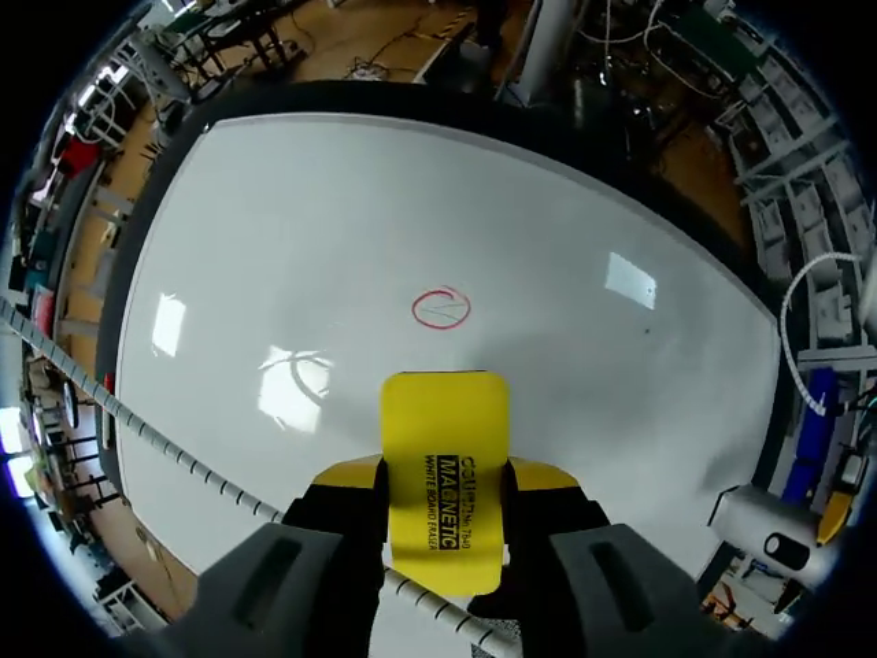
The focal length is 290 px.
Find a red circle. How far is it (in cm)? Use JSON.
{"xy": [443, 310], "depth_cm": 19.7}
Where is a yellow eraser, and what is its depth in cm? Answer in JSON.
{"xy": [443, 465], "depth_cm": 9.5}
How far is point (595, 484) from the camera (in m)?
0.19
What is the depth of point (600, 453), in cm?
19.2
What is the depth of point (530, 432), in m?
0.19
